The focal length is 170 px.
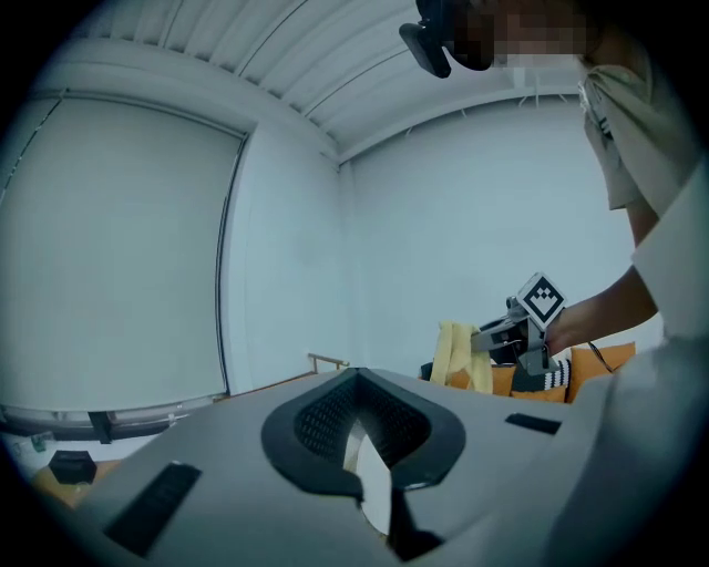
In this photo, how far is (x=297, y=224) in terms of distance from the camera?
122.9 cm

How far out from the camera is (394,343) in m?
1.335

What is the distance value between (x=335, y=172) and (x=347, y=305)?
1.489 meters

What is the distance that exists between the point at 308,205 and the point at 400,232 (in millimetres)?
824

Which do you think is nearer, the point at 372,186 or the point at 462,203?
the point at 462,203

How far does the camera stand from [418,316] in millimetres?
1249

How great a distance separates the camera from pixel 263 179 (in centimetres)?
101.7

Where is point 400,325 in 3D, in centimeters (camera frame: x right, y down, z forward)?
(38.1, 35.4, 132.4)

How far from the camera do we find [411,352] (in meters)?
1.250

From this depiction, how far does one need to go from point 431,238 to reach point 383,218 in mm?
480

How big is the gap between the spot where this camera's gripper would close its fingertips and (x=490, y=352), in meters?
0.281

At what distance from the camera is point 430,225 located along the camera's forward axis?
1.227 m

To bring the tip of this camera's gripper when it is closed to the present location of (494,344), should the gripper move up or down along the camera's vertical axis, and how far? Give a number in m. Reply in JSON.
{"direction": "down", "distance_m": 0.051}

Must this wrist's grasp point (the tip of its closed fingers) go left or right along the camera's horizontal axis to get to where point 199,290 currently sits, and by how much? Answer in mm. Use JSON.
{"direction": "left", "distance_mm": 929}

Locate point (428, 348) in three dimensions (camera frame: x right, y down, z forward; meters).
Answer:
(0.574, 0.514, 1.183)

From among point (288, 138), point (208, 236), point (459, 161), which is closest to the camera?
point (208, 236)

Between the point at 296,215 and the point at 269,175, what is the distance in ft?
1.230

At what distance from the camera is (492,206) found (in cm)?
95.0

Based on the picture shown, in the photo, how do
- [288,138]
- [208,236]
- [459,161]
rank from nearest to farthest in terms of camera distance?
[208,236] → [459,161] → [288,138]

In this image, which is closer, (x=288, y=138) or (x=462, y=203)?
(x=462, y=203)

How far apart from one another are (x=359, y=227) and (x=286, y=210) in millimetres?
723

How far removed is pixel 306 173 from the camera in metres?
1.355

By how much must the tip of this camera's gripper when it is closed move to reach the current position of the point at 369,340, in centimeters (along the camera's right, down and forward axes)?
(13.1, 47.9, 135.6)

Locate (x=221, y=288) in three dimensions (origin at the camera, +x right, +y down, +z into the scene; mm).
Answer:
(-820, 39, 871)

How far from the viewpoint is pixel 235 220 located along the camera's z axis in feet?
2.799

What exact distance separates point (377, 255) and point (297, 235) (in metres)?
0.704

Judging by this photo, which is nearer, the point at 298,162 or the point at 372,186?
the point at 298,162
